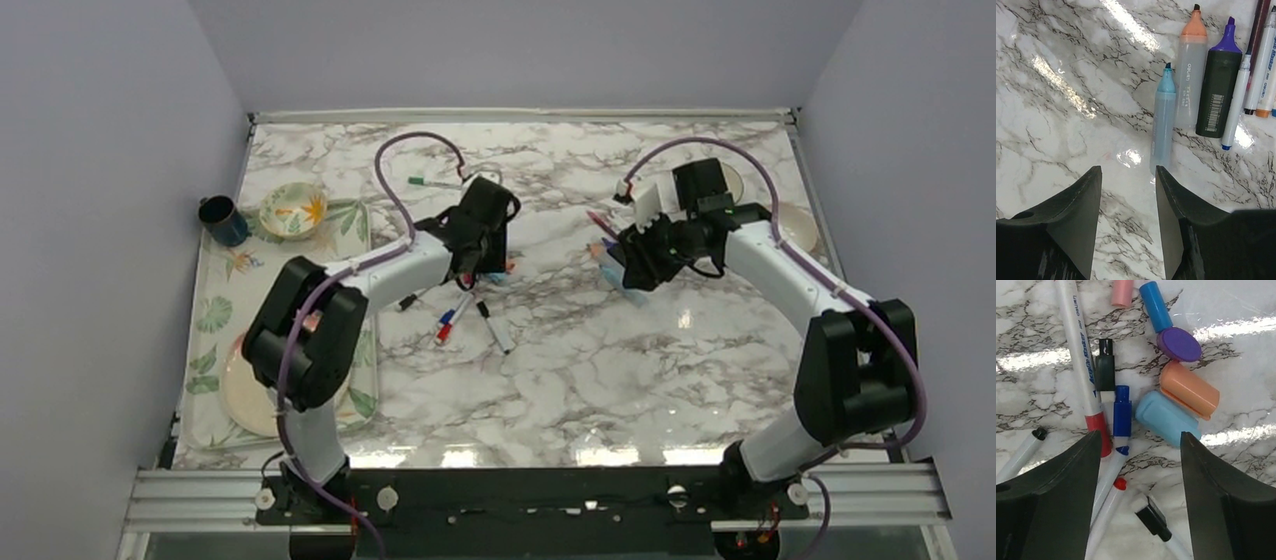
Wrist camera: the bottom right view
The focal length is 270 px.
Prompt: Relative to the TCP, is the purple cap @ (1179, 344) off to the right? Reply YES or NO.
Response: YES

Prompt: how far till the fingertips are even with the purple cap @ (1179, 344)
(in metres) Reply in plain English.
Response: The gripper's remaining advance to be level with the purple cap @ (1179, 344) is 0.044 m.

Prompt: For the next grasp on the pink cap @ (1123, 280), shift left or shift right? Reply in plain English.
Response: Compared with the jaws, the pink cap @ (1123, 280) is off to the left.

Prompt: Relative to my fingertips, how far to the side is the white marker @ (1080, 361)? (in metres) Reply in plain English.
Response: The side offset from the fingertips to the white marker @ (1080, 361) works out to 0.039 m left.

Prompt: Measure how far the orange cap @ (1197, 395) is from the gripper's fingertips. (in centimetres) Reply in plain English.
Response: The gap from the gripper tips to the orange cap @ (1197, 395) is around 4.7 cm.

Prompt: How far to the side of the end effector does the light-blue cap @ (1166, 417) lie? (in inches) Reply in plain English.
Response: Taken left-right from the claw, the light-blue cap @ (1166, 417) is located 0.6 in right.

